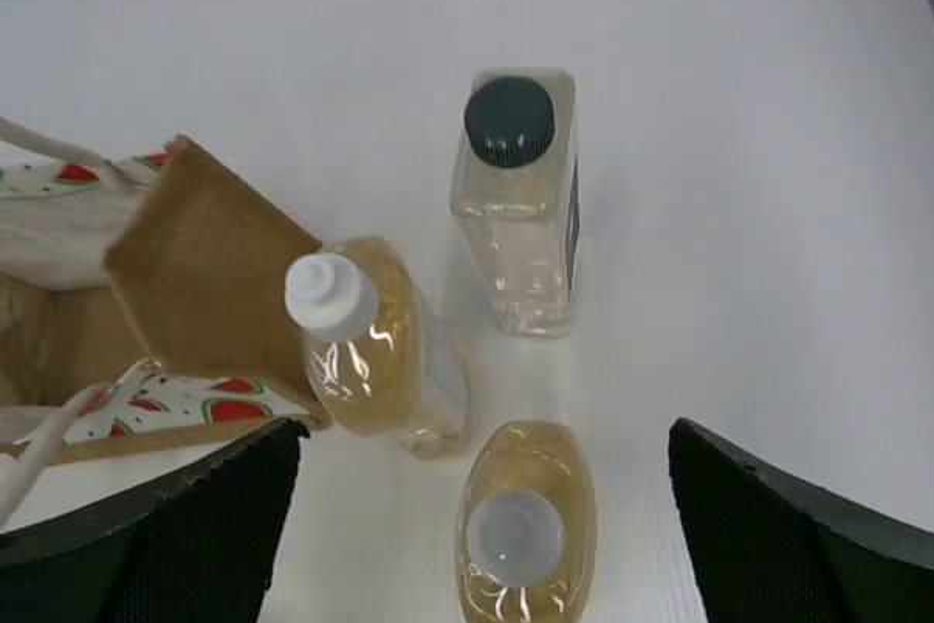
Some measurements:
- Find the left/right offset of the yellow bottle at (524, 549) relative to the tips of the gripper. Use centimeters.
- Right 1.2 cm.
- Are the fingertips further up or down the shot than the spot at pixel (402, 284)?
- Down.
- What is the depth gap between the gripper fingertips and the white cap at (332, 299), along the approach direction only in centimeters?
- Around 7.2 cm.
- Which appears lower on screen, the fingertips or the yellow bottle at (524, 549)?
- The yellow bottle at (524, 549).
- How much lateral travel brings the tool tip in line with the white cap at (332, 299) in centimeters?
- Left 5.5 cm.
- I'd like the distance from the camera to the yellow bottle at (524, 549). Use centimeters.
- Around 18.3 cm.
